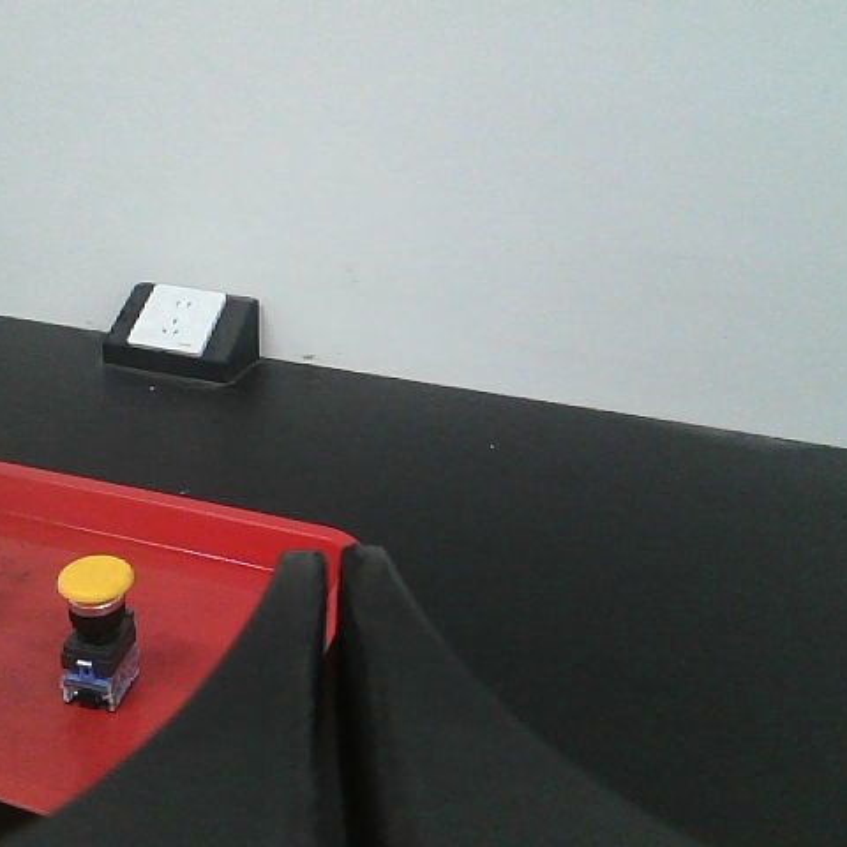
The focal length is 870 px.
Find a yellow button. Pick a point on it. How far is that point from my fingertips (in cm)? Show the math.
Where the fingertips would meet: pixel (330, 612), depth ≈ 12.0 cm
Yellow button: pixel (90, 581), depth ≈ 45.6 cm
Ahead = object depth - fingertip depth = 45.6 - 12.0 = 33.6 cm
Right of the fingertips ≈ -12.4 cm
Down from the fingertips ≈ 6.7 cm
Distance = √(ahead² + right² + down²) = √(33.6² + (-12.4)² + 6.7²) = 36.4 cm
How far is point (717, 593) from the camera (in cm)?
60.6
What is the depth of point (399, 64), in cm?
81.9
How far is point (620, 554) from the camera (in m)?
0.65
